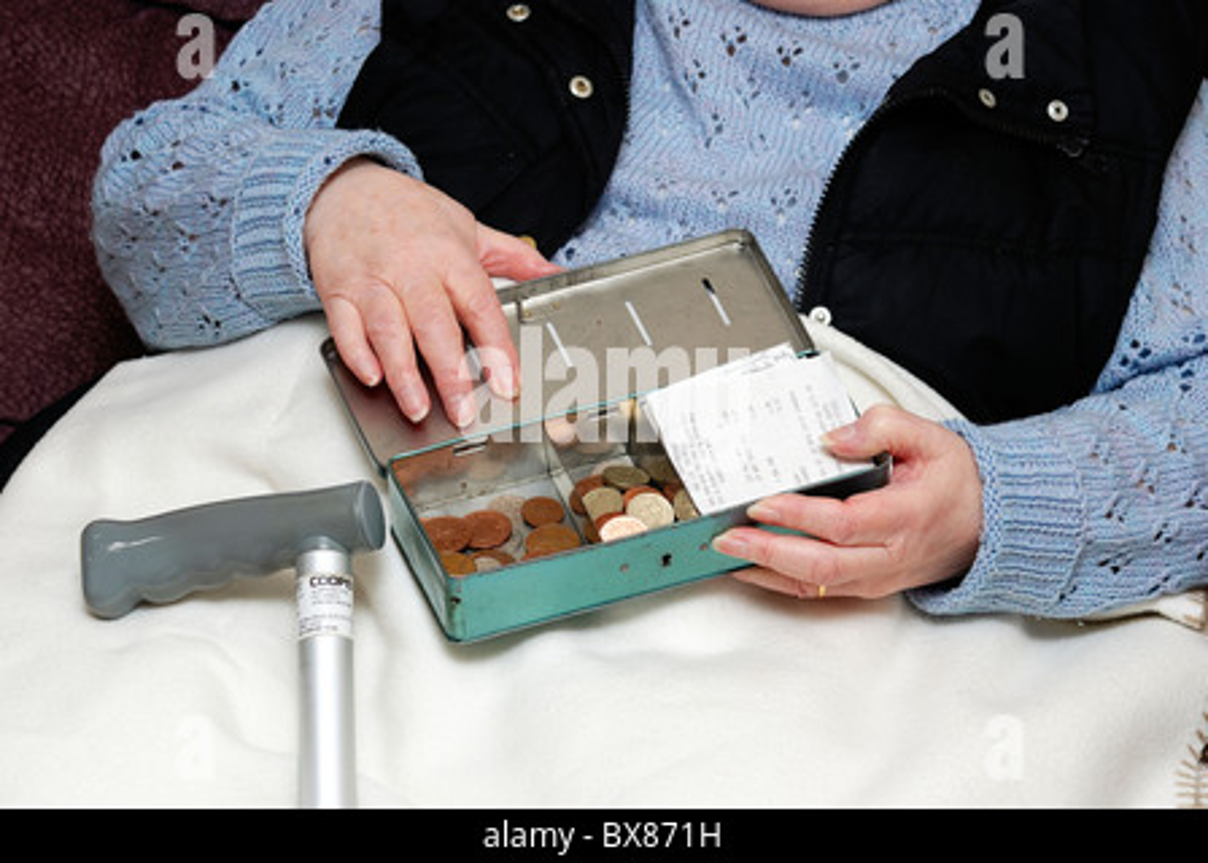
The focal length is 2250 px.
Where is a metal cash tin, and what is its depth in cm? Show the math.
Pixel: (583, 427)
Edges: (416, 573), (767, 265)
Apparent size = sqrt((767 - 416)^2 + (573 - 265)^2) = 467 px
True size: about 22.8 cm
Distance = focal length * true size / apparent size = 2250 * 22.8 / 467 = 109.9 cm
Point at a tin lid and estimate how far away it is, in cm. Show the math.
Pixel: (602, 341)
Edges: (354, 422), (775, 281)
Apparent size = sqrt((775 - 354)^2 + (422 - 281)^2) = 444 px
True size: about 22.1 cm
Distance = focal length * true size / apparent size = 2250 * 22.1 / 444 = 112.0 cm
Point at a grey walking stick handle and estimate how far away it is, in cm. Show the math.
Pixel: (222, 543)
Edges: (84, 575), (381, 508)
Apparent size = sqrt((381 - 84)^2 + (575 - 508)^2) = 304 px
True size: about 13.8 cm
Distance = focal length * true size / apparent size = 2250 * 13.8 / 304 = 102.1 cm
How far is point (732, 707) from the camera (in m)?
1.008
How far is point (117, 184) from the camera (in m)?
1.197
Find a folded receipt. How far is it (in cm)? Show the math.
Pixel: (753, 427)
Edges: (664, 446), (850, 403)
Apparent size = sqrt((850 - 664)^2 + (446 - 403)^2) = 191 px
True size: about 9.1 cm
Distance = focal length * true size / apparent size = 2250 * 9.1 / 191 = 107.2 cm
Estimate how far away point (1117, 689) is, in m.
1.044
